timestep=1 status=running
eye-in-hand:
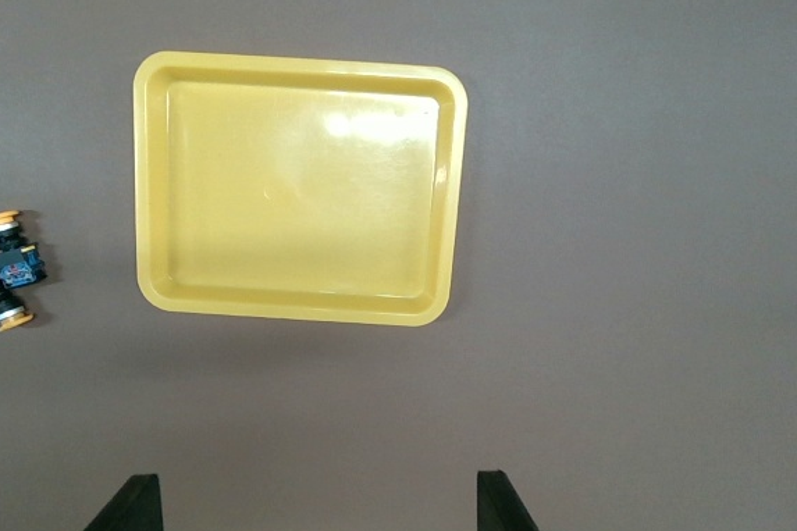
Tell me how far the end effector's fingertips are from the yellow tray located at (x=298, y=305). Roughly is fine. 42 centimetres
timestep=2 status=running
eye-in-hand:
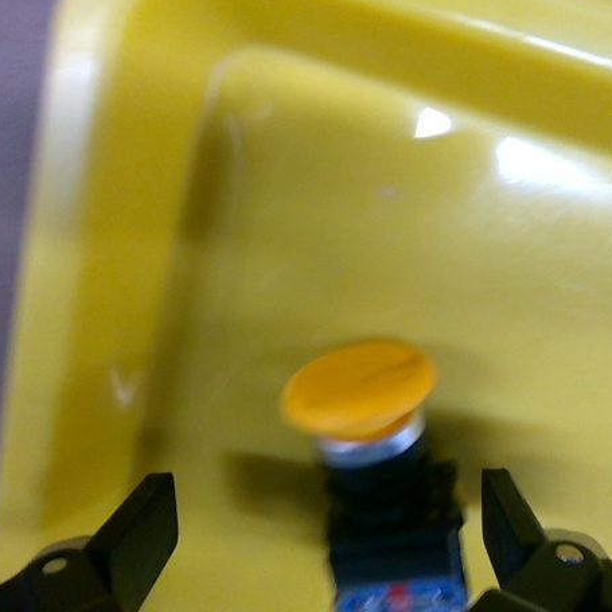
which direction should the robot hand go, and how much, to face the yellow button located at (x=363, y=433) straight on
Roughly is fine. right: 1 centimetre, then up: 3 centimetres
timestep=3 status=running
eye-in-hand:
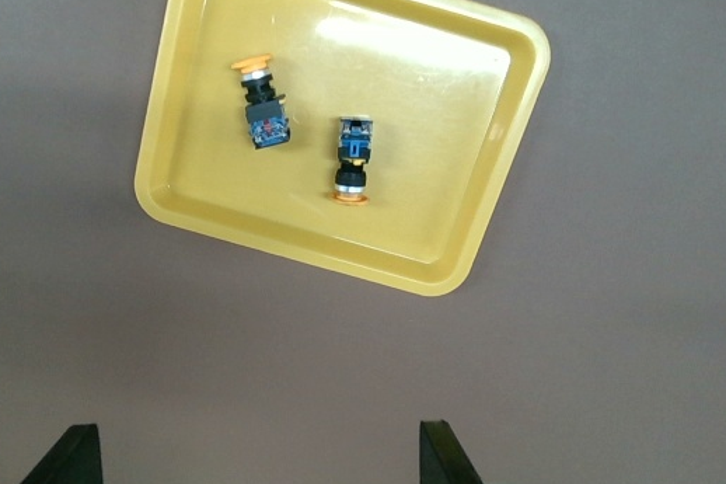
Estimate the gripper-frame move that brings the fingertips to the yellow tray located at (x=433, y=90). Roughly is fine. right: 14 centimetres, then up: 15 centimetres, then forward: 35 centimetres
